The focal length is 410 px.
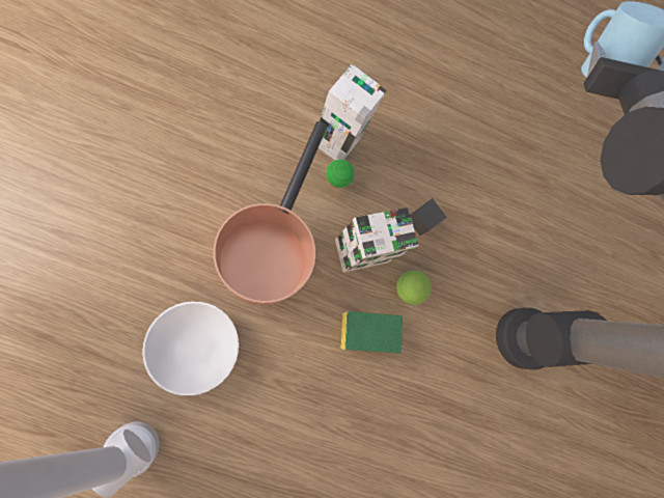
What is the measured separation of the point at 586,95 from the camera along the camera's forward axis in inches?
40.57

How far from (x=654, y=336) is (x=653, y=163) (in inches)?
9.99

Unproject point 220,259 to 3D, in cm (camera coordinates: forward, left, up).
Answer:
(76.9, 20.7, -2.0)

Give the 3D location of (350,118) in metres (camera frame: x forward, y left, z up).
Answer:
(0.706, -0.031, 0.222)

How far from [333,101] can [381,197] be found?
0.242 m

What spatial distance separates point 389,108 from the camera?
0.912 m

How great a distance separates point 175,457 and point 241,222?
1.354 ft

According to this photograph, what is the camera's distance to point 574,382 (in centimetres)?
86.2

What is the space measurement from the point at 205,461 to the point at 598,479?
76.2 cm

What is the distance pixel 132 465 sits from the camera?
0.577 m

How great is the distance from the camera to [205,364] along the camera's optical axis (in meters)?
0.726

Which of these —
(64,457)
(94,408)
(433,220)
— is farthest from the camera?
(433,220)

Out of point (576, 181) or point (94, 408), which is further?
point (576, 181)

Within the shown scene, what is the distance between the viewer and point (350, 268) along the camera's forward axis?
766mm

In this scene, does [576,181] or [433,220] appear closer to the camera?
[433,220]

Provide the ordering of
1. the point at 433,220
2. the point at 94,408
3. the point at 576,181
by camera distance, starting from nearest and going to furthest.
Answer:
the point at 94,408
the point at 433,220
the point at 576,181

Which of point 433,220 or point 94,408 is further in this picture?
point 433,220

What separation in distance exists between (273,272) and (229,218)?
0.468 feet

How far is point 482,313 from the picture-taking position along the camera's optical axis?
0.854 meters

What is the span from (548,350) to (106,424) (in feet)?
2.465

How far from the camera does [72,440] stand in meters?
0.667

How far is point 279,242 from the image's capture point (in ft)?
2.616

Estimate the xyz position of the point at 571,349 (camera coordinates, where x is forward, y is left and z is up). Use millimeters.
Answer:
(683, -394, -165)
